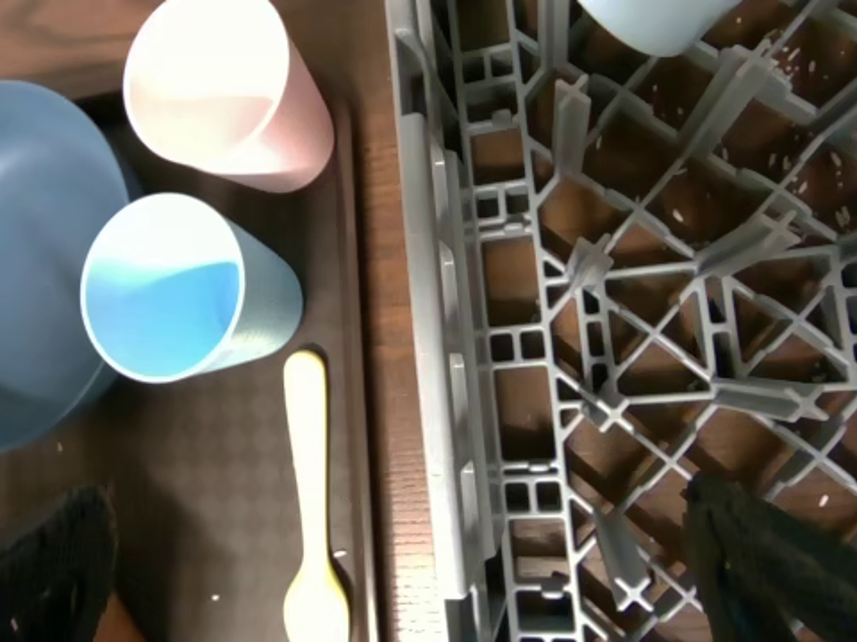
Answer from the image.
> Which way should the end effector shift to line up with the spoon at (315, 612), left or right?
It's left for the spoon at (315, 612).
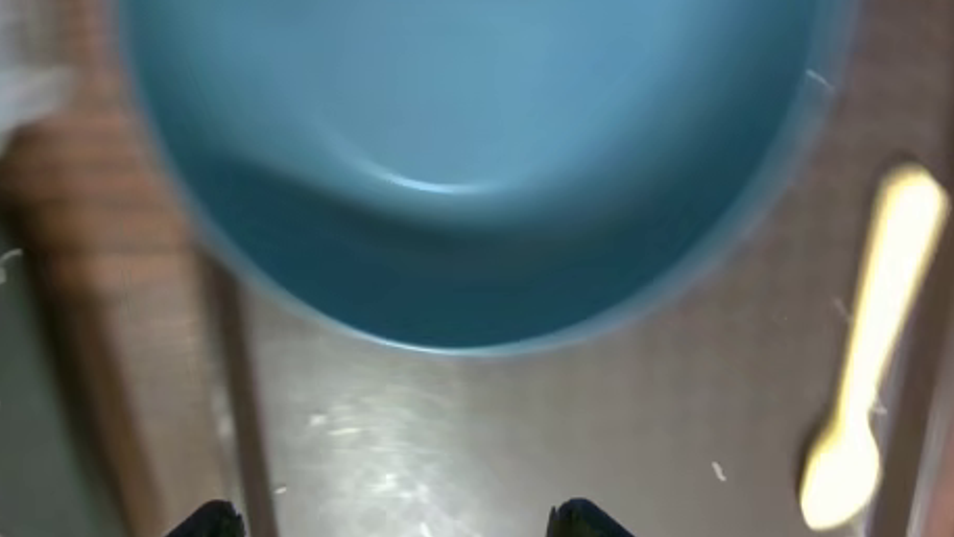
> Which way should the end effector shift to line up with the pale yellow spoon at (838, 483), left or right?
It's right for the pale yellow spoon at (838, 483).
